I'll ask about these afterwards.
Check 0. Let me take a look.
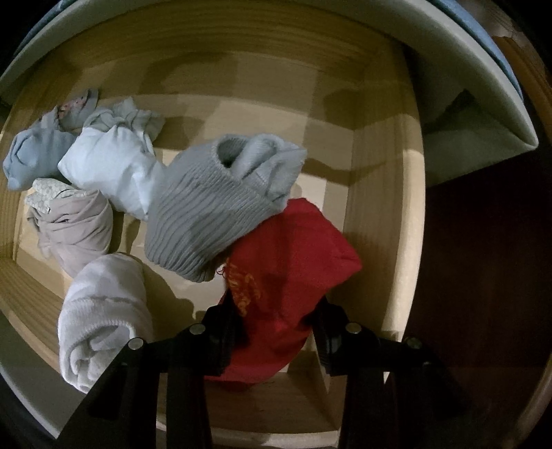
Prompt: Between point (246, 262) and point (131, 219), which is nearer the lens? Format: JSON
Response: {"result": "point (246, 262)"}

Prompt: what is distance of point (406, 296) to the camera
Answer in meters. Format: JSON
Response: {"result_m": 0.090}

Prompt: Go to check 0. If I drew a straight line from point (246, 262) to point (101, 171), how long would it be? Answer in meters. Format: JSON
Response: {"result_m": 0.139}

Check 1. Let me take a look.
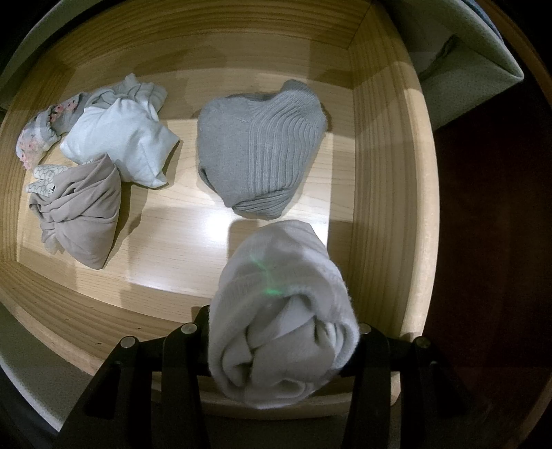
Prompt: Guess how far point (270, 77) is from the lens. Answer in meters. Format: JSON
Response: {"result_m": 0.172}

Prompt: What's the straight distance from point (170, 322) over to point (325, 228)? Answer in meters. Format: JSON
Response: {"result_m": 0.155}

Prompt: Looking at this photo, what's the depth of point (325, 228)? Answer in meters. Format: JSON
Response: {"result_m": 0.171}

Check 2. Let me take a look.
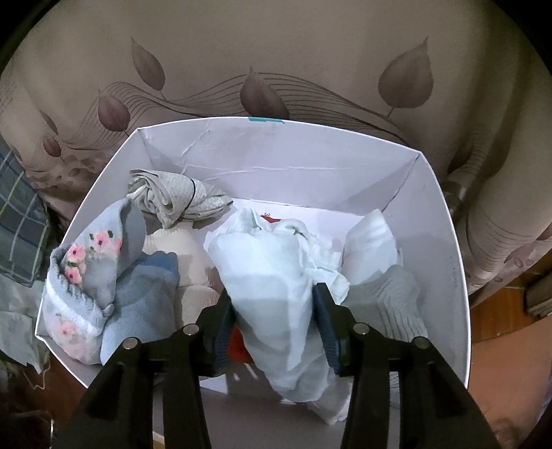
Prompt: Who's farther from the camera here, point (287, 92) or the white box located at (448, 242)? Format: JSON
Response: {"result": "point (287, 92)"}

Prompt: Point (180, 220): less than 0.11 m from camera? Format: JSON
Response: {"result": false}

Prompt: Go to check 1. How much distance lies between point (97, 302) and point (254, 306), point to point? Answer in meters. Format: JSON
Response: {"result_m": 0.200}

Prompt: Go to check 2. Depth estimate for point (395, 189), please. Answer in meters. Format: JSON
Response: {"result_m": 0.217}

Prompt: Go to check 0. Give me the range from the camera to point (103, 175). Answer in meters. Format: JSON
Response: {"result_m": 0.120}

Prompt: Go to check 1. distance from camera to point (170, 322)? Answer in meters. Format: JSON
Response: {"result_m": 0.159}

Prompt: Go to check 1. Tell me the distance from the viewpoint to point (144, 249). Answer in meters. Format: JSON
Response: {"result_m": 0.161}

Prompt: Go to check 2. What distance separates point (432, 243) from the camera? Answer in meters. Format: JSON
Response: {"result_m": 0.143}

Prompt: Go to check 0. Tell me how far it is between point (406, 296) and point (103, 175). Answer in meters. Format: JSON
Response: {"result_m": 0.212}

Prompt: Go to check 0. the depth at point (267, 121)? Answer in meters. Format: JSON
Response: {"result_m": 0.176}

